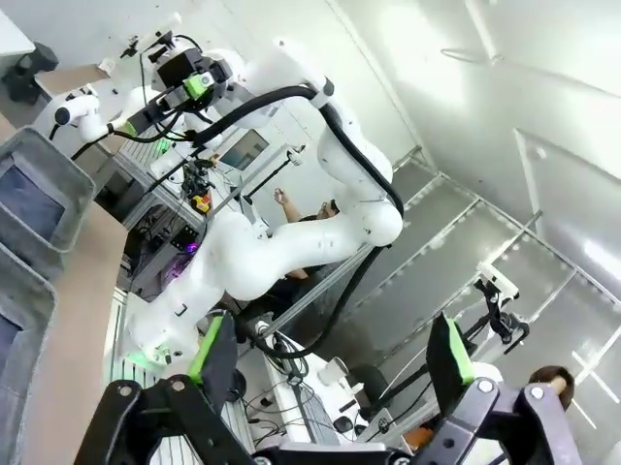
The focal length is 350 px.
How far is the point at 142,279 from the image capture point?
191.5 cm

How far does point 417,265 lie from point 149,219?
2259 mm

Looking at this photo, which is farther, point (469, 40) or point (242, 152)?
point (242, 152)

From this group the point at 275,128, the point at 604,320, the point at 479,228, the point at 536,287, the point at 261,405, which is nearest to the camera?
the point at 261,405

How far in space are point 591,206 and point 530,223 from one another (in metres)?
0.74

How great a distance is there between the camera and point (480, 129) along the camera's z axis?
8.063 ft

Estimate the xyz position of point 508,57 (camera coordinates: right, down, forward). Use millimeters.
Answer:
(1128, -1056, 1636)

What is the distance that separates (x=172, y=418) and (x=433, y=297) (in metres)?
2.91

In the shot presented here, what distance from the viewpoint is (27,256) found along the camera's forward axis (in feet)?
1.37

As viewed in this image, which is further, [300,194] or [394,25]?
[300,194]

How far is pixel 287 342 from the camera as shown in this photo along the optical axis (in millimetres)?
1271

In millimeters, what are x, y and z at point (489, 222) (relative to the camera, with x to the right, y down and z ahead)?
(1549, -149, 2861)

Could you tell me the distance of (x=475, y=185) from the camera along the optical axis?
3.16 m

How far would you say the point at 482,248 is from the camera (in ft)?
9.05

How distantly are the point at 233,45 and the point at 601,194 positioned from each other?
121.55 inches

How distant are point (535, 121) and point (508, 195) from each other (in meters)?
0.98

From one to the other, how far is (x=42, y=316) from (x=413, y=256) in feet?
10.07

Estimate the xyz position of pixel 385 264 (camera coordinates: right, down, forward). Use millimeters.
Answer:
(674, 244, 3287)

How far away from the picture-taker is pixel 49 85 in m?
1.21

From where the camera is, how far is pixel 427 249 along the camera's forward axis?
10.197ft

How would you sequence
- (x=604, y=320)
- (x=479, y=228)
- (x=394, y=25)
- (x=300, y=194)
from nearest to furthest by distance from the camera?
1. (x=604, y=320)
2. (x=394, y=25)
3. (x=479, y=228)
4. (x=300, y=194)

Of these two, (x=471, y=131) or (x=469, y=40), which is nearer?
(x=469, y=40)

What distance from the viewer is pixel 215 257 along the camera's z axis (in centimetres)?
74.6
